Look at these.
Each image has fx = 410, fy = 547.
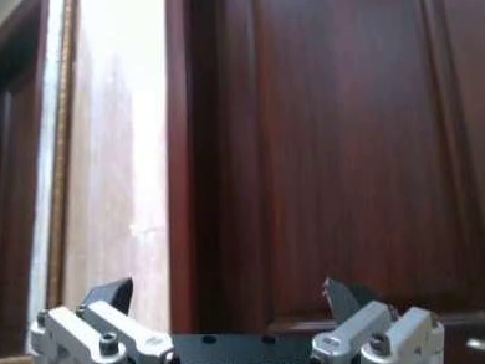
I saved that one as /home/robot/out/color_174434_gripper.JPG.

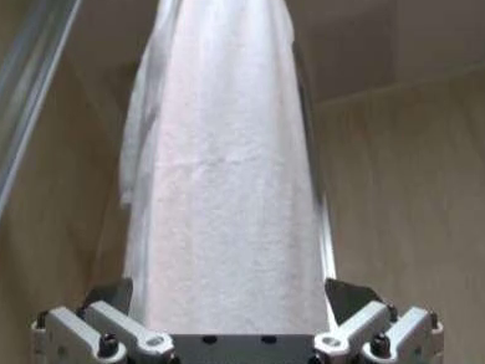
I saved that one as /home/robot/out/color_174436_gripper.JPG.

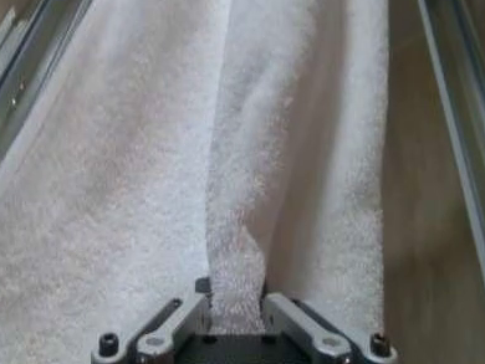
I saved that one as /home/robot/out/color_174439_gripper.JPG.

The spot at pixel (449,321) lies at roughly 881 millimeters from the camera.
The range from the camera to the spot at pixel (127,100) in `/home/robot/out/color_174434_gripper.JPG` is 1098 millimeters.
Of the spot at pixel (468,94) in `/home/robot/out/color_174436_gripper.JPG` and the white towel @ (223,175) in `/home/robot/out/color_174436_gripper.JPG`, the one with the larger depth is the spot at pixel (468,94) in `/home/robot/out/color_174436_gripper.JPG`.
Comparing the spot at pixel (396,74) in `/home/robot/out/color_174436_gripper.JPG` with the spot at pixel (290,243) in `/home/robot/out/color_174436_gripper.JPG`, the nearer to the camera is the spot at pixel (290,243) in `/home/robot/out/color_174436_gripper.JPG`.
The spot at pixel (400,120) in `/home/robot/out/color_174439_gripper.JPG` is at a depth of 1195 millimeters.
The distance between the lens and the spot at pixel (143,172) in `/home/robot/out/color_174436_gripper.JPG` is 462 millimeters.
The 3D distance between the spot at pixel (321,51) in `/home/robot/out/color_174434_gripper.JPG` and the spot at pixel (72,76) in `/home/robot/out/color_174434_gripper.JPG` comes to 813 millimeters.
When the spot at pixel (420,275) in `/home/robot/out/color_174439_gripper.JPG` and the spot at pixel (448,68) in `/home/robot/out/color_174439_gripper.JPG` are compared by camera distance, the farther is the spot at pixel (420,275) in `/home/robot/out/color_174439_gripper.JPG`.
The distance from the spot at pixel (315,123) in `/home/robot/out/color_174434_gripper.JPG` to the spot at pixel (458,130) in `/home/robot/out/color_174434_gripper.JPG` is 264 millimeters.
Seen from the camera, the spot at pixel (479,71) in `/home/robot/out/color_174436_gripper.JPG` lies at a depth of 1542 millimeters.
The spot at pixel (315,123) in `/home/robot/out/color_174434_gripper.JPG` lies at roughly 867 millimeters from the camera.
